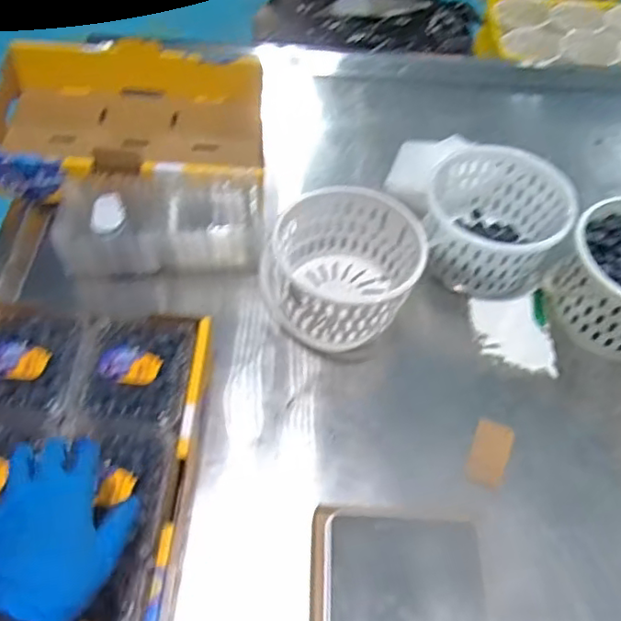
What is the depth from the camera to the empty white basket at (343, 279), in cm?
74.4
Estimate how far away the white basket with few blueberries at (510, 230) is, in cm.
79.6
